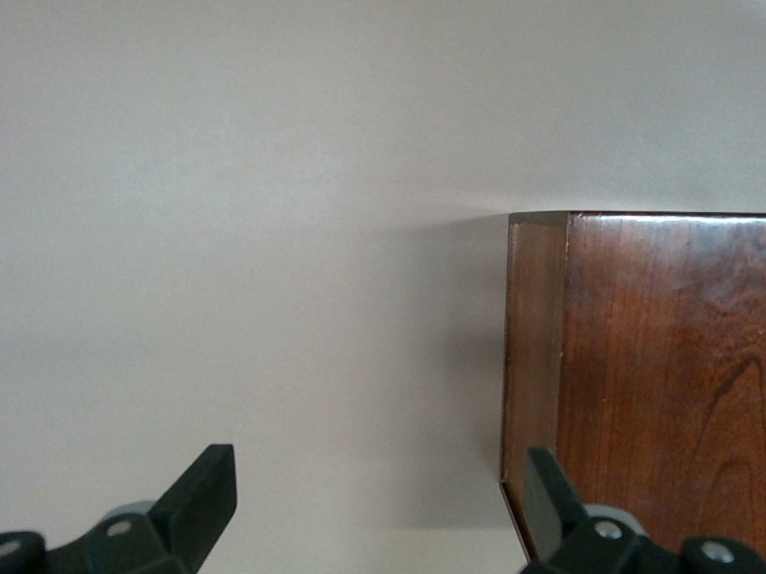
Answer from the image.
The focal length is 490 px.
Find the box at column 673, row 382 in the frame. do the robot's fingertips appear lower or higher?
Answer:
The robot's fingertips are lower in the frame.
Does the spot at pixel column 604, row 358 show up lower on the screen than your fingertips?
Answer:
No.
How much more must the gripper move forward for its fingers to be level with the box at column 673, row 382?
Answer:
I'd say 23.2 cm.
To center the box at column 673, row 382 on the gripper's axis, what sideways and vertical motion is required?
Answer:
The gripper should go 22.4 cm to the right and 3.6 cm down.
